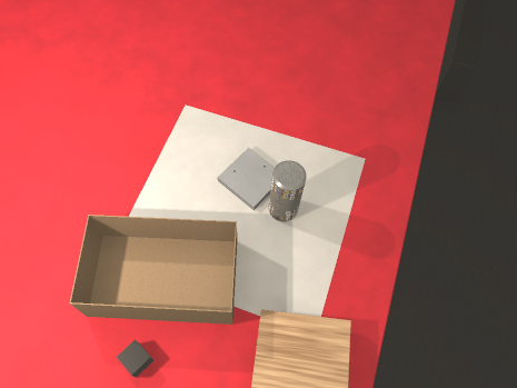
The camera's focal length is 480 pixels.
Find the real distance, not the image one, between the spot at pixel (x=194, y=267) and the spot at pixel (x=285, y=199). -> 196 mm
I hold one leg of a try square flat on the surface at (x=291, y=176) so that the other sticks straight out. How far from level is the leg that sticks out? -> 90°
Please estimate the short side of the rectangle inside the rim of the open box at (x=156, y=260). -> 138 mm
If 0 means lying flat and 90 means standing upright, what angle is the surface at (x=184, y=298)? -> 0°
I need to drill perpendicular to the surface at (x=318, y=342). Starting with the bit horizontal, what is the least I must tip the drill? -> 82°
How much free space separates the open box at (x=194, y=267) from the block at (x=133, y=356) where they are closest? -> 36 mm
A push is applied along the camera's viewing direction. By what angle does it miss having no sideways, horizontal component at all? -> 26°
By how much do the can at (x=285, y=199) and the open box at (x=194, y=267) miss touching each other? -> 76 mm
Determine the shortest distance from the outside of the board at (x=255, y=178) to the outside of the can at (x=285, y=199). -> 11 mm
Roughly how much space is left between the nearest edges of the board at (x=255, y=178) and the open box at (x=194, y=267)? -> 65 mm
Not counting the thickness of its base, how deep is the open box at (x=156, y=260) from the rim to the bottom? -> 88 mm
